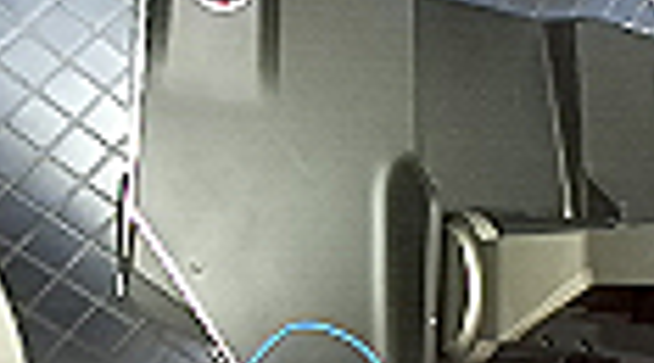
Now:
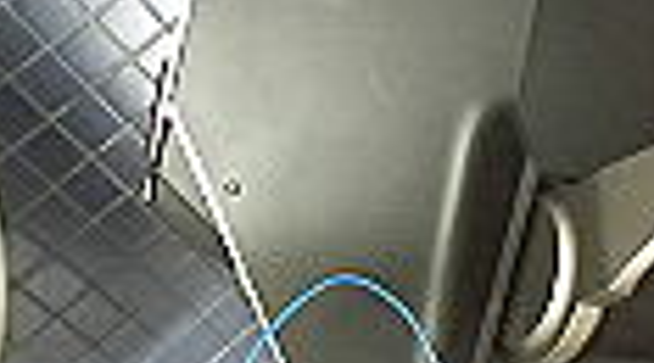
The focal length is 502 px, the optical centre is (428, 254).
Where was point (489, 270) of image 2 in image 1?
[418, 292]
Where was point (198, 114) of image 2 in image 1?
[158, 213]
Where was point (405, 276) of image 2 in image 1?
[351, 313]
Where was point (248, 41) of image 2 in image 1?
[189, 149]
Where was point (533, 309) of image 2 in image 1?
[459, 314]
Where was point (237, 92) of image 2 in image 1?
[186, 190]
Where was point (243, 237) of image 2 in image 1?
[211, 306]
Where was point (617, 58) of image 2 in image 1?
[497, 106]
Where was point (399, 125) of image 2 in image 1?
[324, 191]
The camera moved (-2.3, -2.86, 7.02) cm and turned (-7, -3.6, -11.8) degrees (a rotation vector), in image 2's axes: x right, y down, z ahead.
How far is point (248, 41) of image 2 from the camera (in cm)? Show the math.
Match in image 1: (189, 149)
Lens distortion: small
Corrected for the turn = (189, 149) rotated by (7, 3.6, 11.8) degrees = (251, 42)
Shift in x = 251 - 248 = 3 px, too small to triangulate
Depth by eye ≈ 31.1 cm
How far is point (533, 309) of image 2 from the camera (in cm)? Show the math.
Match in image 1: (459, 314)
Lens distortion: small
Corrected for the turn = (459, 314) rotated by (7, 3.6, 11.8) degrees = (484, 261)
Shift in x = 484 - 533 = -49 px
Pixels from centre = 484 - 428 = 56 px
Depth = (focal length × move right - pixels from centre × move ahead) / shift = (502 × (-2.3) - 56 × 7.02) / (-49) = (-1154.6 - 393.12) / (-49) = -1547.72 / (-49) = 31.6 cm
